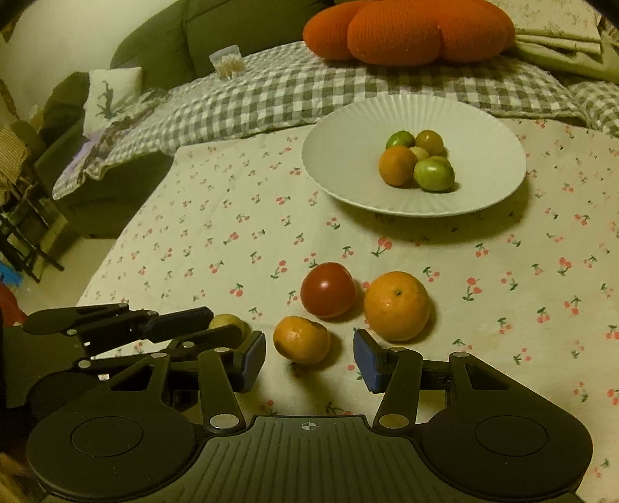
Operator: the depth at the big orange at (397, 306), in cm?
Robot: The depth is 16 cm.
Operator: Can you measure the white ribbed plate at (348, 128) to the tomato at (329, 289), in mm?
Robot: My estimate is 198 mm.
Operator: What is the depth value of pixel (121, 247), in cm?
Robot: About 35 cm.
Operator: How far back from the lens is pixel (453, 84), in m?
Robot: Approximately 0.29 m.
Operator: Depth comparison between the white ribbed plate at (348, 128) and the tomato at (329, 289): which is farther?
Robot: The white ribbed plate is the more distant one.
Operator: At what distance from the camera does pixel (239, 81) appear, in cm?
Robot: Depth: 45 cm.
